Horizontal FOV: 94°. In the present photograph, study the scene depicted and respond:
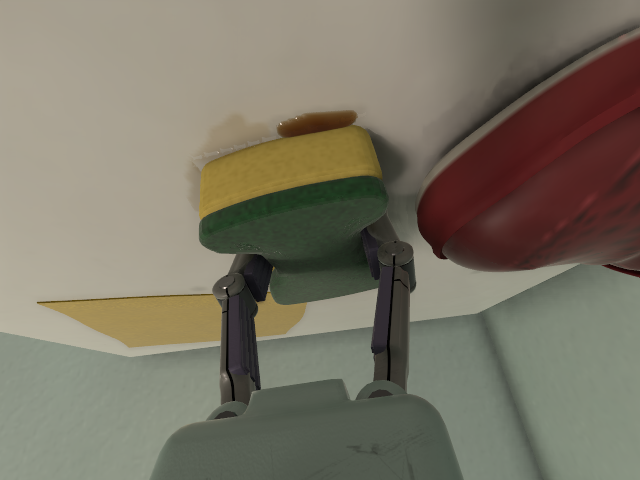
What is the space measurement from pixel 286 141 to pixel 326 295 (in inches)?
3.64

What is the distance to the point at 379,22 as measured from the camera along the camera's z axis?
0.247 ft

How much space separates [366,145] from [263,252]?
0.053m

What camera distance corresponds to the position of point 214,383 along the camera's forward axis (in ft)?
1.549

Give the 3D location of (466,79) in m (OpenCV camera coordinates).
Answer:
(0.046, -0.050, 0.093)

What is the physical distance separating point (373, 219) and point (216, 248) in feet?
0.179

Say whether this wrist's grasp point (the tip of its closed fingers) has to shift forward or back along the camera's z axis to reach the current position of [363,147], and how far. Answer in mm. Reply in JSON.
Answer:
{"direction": "back", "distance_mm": 32}

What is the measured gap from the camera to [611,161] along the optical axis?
3.04 inches

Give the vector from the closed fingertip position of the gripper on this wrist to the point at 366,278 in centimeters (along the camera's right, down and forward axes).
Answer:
(2.6, 1.7, 2.3)

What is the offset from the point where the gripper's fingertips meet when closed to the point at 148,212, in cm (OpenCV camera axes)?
(-7.4, -1.5, 0.4)

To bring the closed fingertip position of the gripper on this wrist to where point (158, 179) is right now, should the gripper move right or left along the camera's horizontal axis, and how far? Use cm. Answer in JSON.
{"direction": "left", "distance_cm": 6.0}

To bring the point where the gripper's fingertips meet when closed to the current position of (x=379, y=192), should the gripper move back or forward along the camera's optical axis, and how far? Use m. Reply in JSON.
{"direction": "back", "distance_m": 0.040}

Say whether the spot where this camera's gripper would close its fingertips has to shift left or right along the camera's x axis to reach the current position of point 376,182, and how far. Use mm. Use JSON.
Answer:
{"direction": "right", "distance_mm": 19}

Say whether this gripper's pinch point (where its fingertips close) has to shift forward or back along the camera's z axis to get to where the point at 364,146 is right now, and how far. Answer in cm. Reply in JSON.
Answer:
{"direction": "back", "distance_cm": 3.2}

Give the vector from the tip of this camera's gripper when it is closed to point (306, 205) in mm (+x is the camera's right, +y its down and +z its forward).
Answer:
(-2, -13, -40)

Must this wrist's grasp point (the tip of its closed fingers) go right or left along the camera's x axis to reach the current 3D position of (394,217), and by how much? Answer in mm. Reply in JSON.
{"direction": "right", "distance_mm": 44}

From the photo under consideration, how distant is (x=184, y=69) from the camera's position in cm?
8.0

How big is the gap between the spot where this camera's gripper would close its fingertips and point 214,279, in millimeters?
115

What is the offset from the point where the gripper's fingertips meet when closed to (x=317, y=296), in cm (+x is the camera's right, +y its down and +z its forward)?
(0.1, 2.9, 3.7)

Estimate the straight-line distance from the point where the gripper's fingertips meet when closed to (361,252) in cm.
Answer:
2.1
